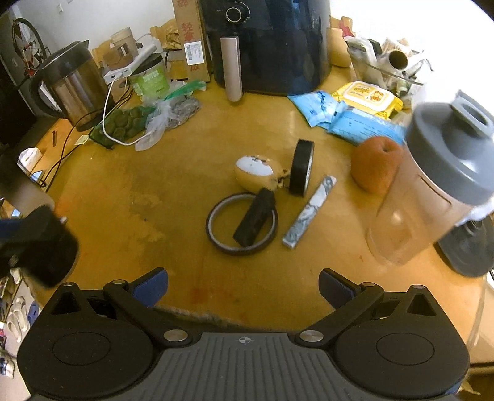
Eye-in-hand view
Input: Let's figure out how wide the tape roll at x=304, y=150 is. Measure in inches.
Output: Maybe 1 in.
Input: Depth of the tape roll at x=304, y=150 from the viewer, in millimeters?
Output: I'd say 248 mm.
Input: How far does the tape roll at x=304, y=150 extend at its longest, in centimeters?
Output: It measures roughly 7 cm.
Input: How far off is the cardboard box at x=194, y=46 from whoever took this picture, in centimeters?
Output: Around 42 cm.
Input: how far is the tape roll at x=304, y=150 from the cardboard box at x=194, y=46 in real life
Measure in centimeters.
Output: My estimate is 40 cm.
